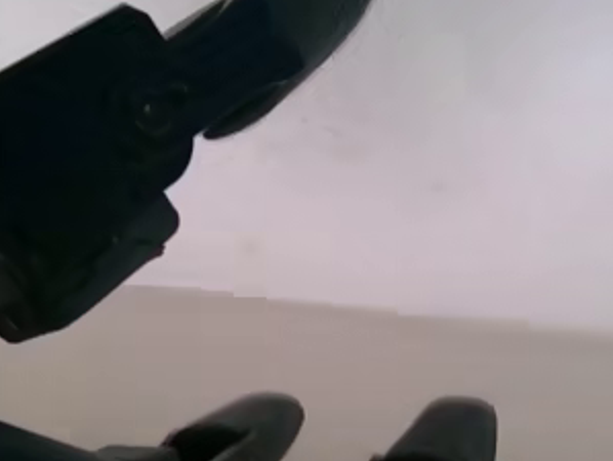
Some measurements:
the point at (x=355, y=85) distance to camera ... 371 millimeters
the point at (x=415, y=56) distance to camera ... 351 millimeters
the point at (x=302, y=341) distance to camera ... 550 millimeters
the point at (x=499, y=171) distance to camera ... 416 millimeters
